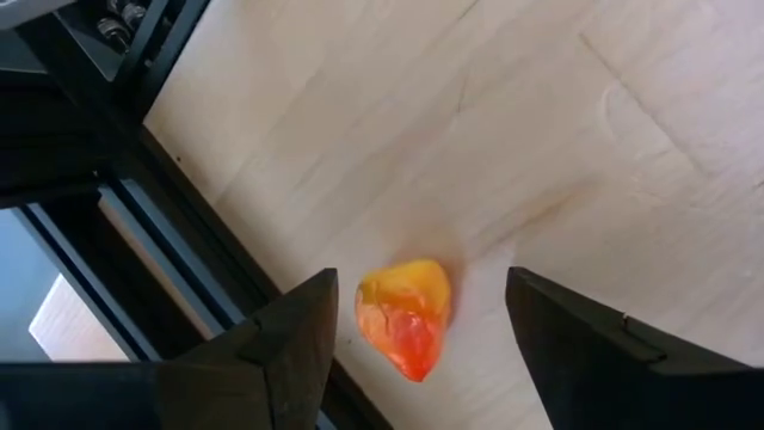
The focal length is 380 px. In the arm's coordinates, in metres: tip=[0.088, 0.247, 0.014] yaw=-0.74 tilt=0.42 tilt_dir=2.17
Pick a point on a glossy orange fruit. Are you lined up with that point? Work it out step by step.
Glossy orange fruit: at (404, 292)
Spot straight below the gripper: (425, 277)
Gap right in the picture: about -0.005 m
Gap up in the picture: about -0.003 m
Picture right, in the arm's axes = (cos(yaw), sin(yaw)) = (cos(-0.74), sin(-0.74)) = (0.738, -0.674)
Picture up, in the arm's axes = (-sin(yaw), cos(yaw)) = (0.674, 0.738)
Move = gap right * picture right + gap up * picture up = -0.005 * (0.738, -0.674) + (-0.003) * (0.674, 0.738) = (-0.006, 0.001) m
Goal = tip + move = (0.088, 0.247) + (-0.006, 0.001) = (0.082, 0.248) m
Length of the move = sqrt((-0.006)^2 + 0.001^2) = 0.006 m
Lined up (within 0.02 m)? 0.006 < 0.02, so yes
